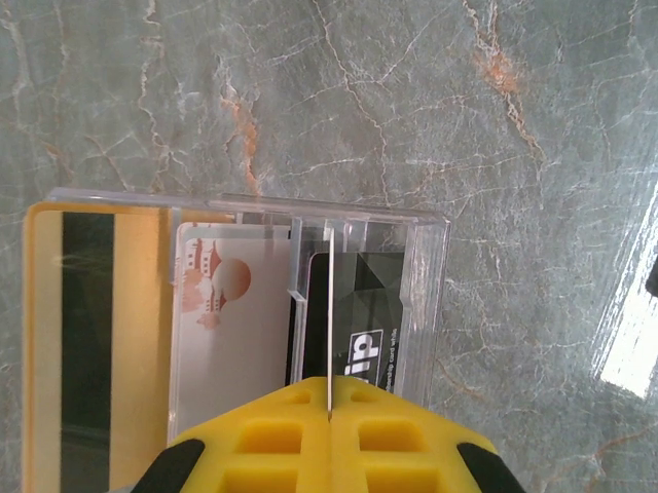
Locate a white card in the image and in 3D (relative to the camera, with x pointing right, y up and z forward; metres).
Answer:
(227,339), at (-0.029, -0.028, 0.121)

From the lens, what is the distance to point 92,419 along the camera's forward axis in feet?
0.388

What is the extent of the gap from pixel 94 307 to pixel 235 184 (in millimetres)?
73

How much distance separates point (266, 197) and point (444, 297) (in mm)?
82

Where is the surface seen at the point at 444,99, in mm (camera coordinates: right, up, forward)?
(46, 57, 153)

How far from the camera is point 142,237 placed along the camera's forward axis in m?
0.115

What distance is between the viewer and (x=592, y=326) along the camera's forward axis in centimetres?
15.5

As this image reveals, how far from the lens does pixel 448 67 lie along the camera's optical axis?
5.98 inches

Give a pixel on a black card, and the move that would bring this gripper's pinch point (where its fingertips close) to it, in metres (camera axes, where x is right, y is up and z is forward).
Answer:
(361, 308), offset (0.011, 0.014, 0.041)

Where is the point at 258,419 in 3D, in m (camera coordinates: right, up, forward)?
(-0.012, -0.030, 0.071)

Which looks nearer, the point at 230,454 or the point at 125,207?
the point at 230,454

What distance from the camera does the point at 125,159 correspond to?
0.171 metres

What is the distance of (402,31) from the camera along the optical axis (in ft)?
0.501

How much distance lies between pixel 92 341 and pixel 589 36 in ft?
0.642

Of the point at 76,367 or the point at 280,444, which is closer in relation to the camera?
the point at 280,444

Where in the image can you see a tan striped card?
(88, 350)

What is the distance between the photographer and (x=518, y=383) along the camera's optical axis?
0.160m

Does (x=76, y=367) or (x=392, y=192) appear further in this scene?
(x=392, y=192)

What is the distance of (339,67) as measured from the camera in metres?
0.157

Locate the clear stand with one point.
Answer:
(427,298)

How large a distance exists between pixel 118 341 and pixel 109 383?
0.013 metres
